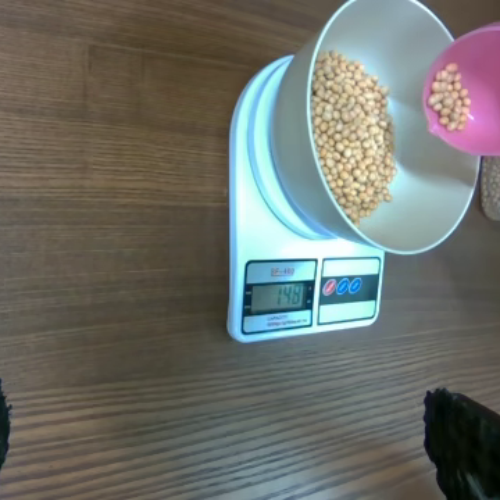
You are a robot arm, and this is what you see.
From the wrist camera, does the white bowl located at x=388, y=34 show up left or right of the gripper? Right
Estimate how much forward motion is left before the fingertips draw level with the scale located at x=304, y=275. About 23.6 centimetres
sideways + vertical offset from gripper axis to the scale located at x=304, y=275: Right 6.0 centimetres; down 9.9 centimetres
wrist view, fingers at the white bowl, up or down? Up
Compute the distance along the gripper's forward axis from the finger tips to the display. About 21.9 centimetres
